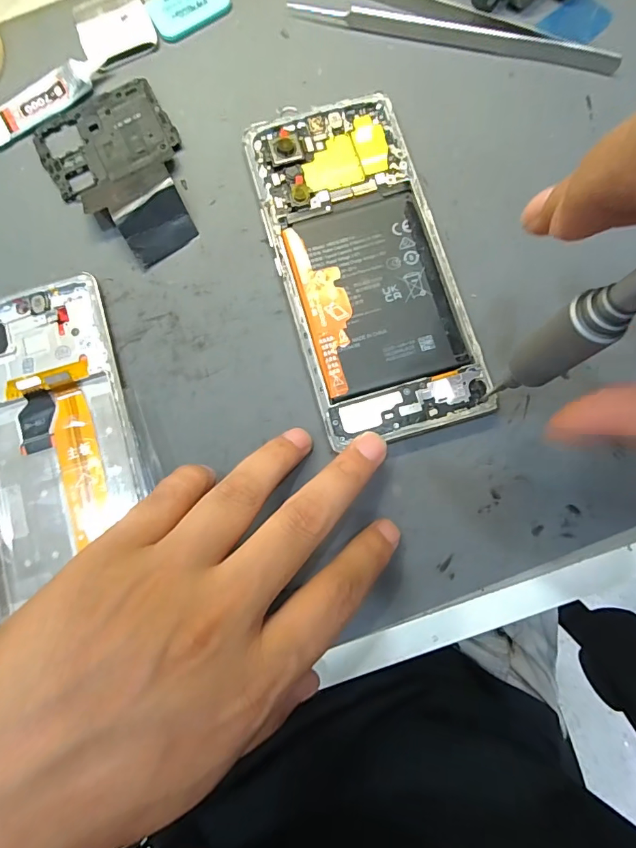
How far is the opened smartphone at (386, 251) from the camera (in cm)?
19.4
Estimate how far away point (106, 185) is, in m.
0.20
